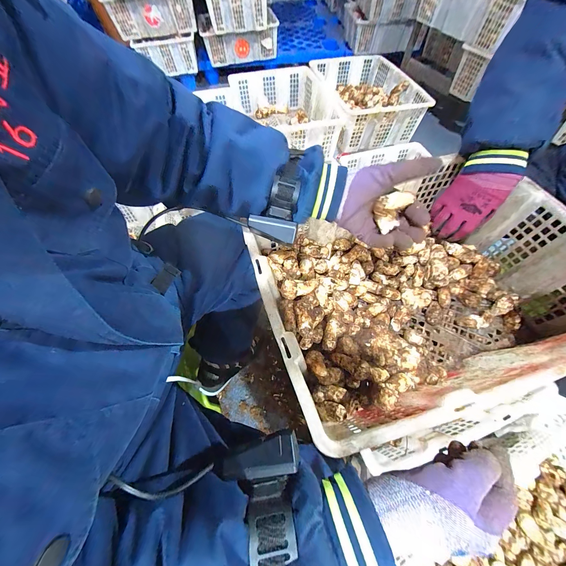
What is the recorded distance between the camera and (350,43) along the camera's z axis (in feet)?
4.746

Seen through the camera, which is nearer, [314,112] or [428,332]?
[428,332]

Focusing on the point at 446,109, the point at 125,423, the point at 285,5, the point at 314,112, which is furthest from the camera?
the point at 285,5

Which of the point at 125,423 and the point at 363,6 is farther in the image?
the point at 363,6

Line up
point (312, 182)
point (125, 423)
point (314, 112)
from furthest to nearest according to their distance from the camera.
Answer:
point (314, 112) → point (312, 182) → point (125, 423)

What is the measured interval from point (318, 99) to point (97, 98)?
108.2 cm

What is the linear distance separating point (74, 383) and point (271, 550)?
0.184 meters

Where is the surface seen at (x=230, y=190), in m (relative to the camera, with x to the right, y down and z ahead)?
(-0.065, -0.113, 0.299)

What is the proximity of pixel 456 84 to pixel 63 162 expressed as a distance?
1444 mm

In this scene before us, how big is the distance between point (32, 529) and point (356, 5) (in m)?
2.162

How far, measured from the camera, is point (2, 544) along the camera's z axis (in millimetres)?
95

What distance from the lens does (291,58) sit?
1.512 metres

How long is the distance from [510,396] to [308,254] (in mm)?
327

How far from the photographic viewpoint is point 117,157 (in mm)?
214

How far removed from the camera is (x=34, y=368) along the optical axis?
14.0 cm

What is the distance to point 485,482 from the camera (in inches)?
7.77

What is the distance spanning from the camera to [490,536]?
0.184 metres

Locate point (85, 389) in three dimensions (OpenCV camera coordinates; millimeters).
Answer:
(-126, 68, 154)

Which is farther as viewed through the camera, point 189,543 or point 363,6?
point 363,6

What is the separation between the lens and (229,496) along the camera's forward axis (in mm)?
203

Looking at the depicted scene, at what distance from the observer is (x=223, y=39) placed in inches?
50.87

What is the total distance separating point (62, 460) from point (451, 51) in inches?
71.53

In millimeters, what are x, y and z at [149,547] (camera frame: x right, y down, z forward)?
(-99, 196, 180)
